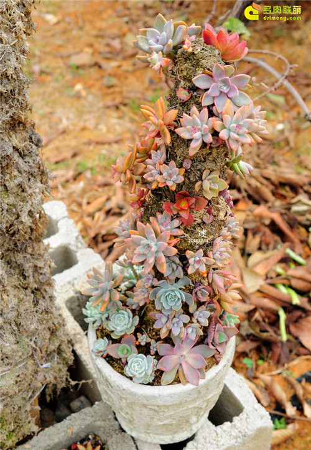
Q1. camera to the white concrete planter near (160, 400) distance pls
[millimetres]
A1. 913 millimetres

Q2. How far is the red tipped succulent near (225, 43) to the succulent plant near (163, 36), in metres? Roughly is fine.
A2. 0.08 metres

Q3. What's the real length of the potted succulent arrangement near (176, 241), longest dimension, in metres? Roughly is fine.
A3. 0.63 metres

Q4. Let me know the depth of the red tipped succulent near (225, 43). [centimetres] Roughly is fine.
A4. 78 centimetres

